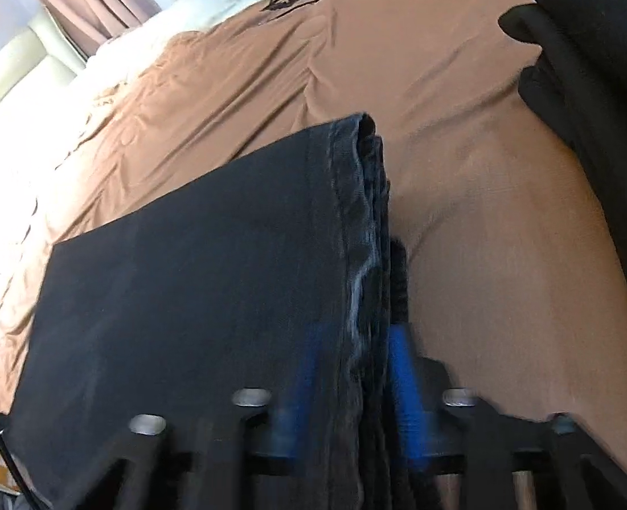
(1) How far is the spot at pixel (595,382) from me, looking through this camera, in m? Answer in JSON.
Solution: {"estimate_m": 0.136}
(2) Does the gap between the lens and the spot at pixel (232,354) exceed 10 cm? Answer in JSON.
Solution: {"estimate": true}
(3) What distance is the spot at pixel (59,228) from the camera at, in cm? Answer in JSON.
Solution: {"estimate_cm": 58.7}
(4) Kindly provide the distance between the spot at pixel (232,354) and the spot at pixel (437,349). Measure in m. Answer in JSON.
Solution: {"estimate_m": 0.119}
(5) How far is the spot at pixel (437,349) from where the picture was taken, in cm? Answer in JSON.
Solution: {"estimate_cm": 19.0}
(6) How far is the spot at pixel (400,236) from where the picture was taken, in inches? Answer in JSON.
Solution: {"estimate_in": 9.4}
